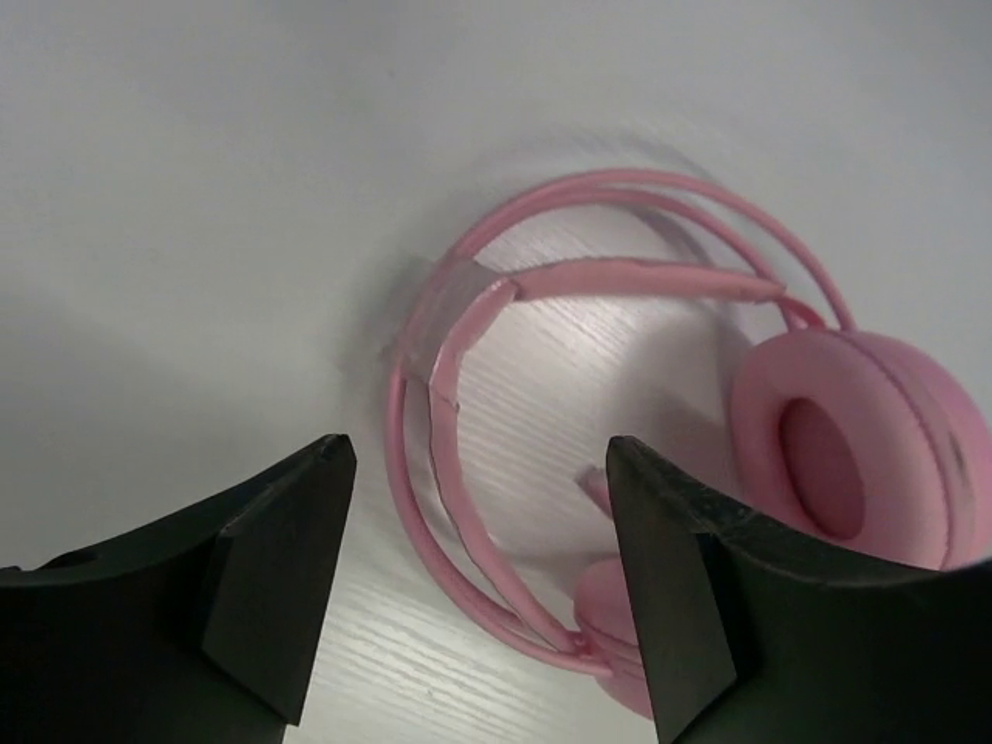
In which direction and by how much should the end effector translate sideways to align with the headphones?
Right 12.7 centimeters

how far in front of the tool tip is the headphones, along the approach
2.8 centimeters

